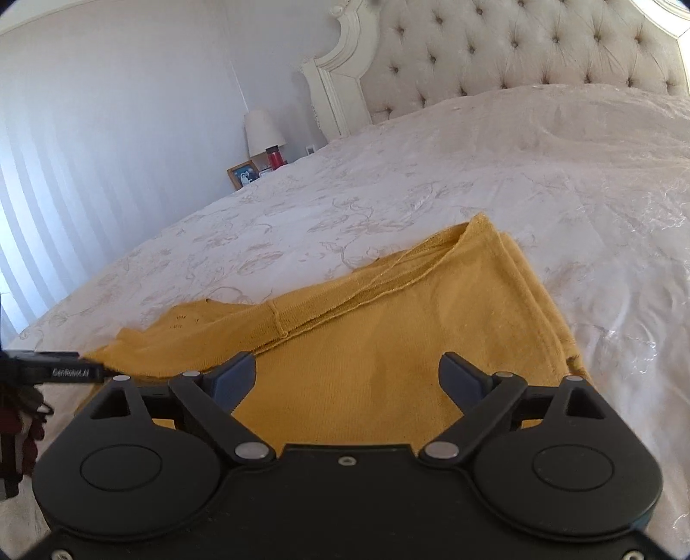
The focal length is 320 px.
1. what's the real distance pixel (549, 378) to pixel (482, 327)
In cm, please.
5.4 cm
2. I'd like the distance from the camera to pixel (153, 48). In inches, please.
40.2 in
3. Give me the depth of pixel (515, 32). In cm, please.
65.6 cm
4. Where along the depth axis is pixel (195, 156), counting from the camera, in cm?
133.5 cm
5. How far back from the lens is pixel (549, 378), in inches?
5.0 in
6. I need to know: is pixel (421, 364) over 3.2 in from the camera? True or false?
true
